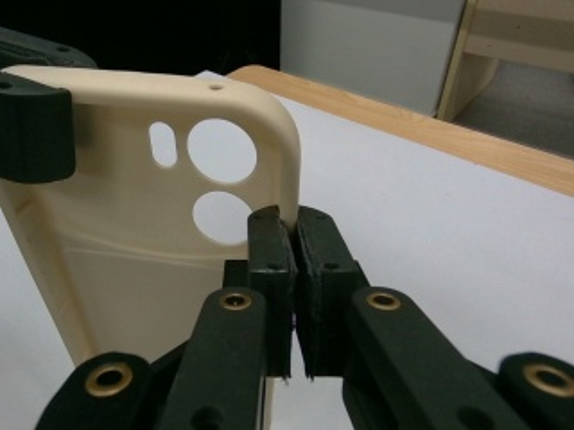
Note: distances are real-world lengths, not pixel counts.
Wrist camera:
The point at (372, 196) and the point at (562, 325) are 170 mm apart.
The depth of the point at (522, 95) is 1797 mm.
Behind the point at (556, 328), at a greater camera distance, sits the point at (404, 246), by 55 mm.
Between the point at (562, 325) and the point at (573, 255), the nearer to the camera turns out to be the point at (562, 325).
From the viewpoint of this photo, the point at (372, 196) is 373 mm away.
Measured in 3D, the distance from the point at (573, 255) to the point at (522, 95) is 1778 mm.
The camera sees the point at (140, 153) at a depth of 90 mm.
